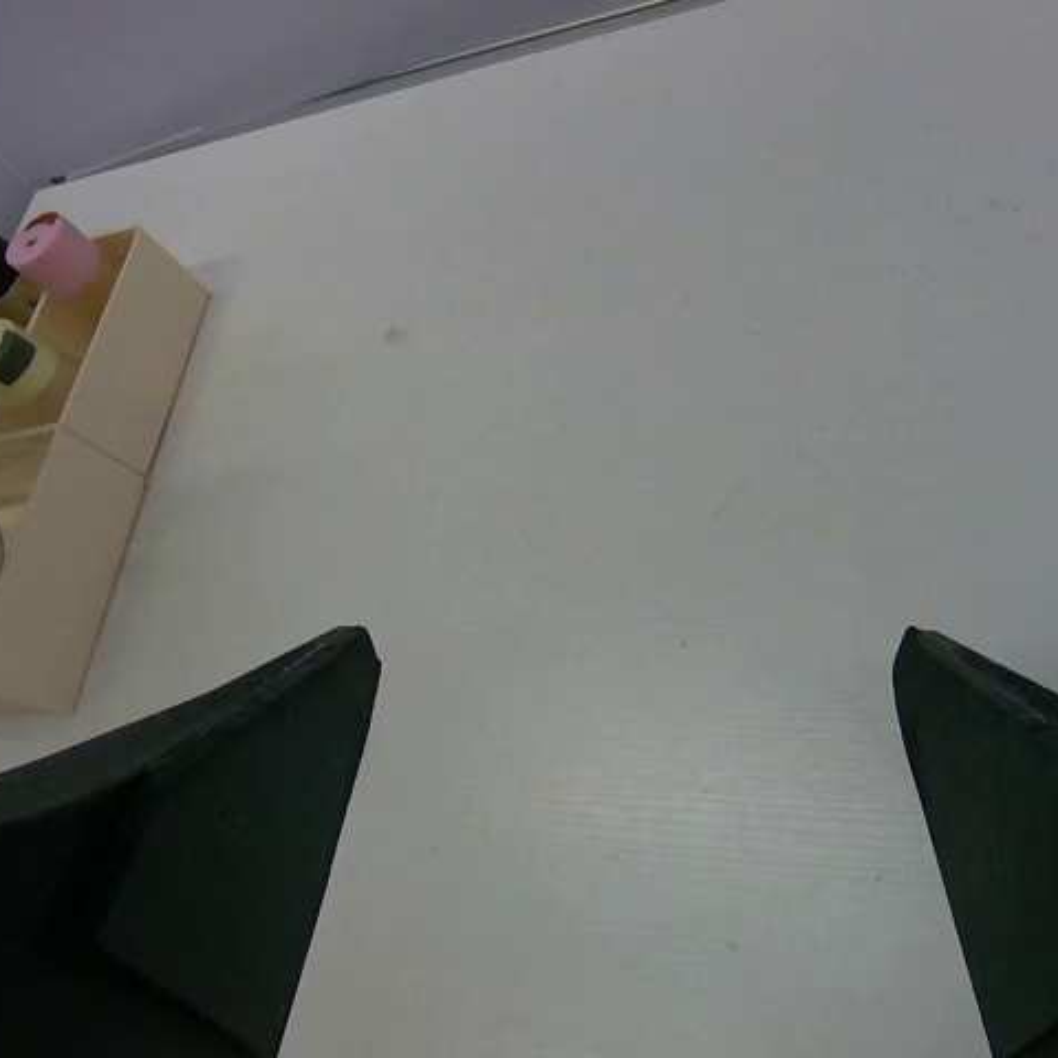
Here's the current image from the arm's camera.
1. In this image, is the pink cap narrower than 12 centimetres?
yes
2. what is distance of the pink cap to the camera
56.2 centimetres
